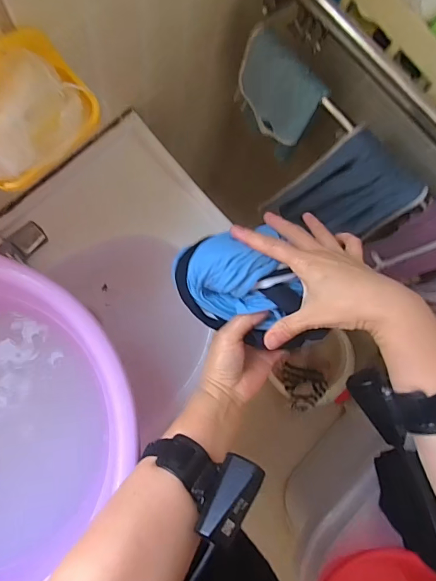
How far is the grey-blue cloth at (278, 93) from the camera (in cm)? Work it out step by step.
Edge pixels: (260, 24), (292, 147)
True size ≈ 20.1 cm
Size in the image = √((292 − 260)² + (147 − 24)²) = 127 px
Focal length ≈ 400 px
Depth = focal length × true size ÷ size in the image = 400 × 20.1 ÷ 127 = 63.3 cm
